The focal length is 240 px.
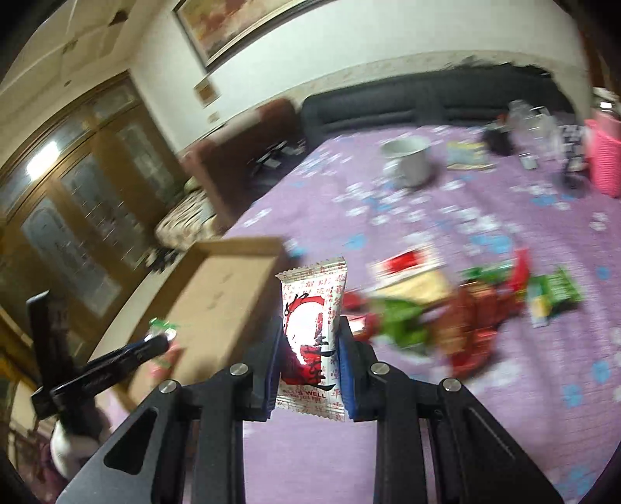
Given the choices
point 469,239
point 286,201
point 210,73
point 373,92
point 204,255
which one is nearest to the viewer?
point 469,239

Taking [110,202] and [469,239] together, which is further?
[110,202]

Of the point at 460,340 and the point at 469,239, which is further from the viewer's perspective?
the point at 469,239

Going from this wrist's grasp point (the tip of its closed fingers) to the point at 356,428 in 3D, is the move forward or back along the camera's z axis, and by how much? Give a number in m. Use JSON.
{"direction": "forward", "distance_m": 0.025}

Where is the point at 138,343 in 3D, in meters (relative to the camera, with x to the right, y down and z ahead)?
(-0.171, 0.083, 0.184)

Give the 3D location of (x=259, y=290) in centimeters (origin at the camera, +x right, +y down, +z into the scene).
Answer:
(-5.7, 3.5, 26.8)

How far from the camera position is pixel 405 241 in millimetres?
274

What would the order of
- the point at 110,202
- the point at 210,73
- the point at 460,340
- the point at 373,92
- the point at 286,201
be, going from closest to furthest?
the point at 460,340 → the point at 286,201 → the point at 373,92 → the point at 210,73 → the point at 110,202

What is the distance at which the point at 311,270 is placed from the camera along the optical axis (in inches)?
4.84

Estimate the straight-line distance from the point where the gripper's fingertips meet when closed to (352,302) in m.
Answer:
0.110

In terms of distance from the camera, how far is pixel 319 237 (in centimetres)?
34.7

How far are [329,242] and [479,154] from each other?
345mm

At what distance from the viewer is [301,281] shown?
12.2 centimetres

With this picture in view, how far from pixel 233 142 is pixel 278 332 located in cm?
146.9

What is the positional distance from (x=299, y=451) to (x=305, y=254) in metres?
0.246

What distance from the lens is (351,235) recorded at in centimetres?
32.2

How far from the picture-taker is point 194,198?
93.56 inches

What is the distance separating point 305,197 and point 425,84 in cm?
118.4

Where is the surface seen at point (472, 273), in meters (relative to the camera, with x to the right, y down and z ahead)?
(0.149, 0.012, 0.182)

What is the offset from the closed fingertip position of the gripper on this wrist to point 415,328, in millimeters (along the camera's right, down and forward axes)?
(85, 18, 46)

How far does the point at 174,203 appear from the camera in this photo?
2.869 metres

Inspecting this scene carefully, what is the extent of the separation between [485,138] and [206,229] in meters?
1.754

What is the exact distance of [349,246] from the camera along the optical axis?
0.308m

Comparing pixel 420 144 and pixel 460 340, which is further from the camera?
pixel 420 144

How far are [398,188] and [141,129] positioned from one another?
11.332 feet

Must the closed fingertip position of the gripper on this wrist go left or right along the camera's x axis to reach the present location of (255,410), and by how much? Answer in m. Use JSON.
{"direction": "left", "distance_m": 0.018}

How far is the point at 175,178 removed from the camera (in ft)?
9.282
